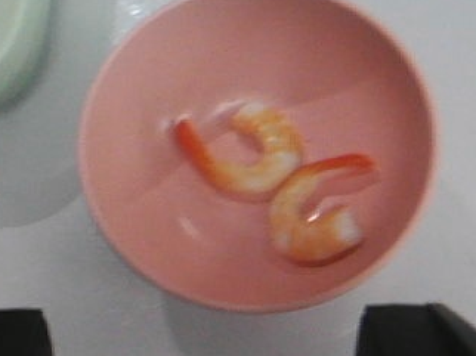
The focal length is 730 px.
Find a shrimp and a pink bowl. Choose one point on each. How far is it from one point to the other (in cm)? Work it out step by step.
Shrimp: at (318, 240), depth ≈ 29.0 cm
Pink bowl: at (289, 48), depth ≈ 30.8 cm
Difference in the image plane ≈ 8.0 cm
Depth difference = 30.8 - 29.0 = 1.8 cm
Distance = √(difference in the image plane² + depth difference²) = √(8.0² + 1.8²) = 8.2 cm
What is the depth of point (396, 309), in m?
0.109
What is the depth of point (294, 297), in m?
0.259
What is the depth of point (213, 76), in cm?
32.0
